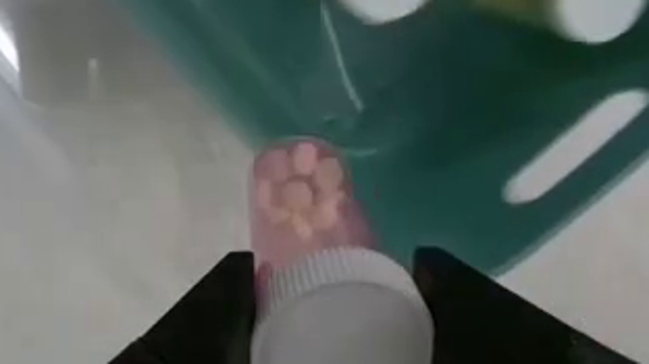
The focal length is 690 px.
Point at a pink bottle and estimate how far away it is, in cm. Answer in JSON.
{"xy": [344, 331], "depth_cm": 8.9}
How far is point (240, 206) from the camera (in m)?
0.24
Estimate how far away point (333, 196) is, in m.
0.12
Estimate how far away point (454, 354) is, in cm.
8.9
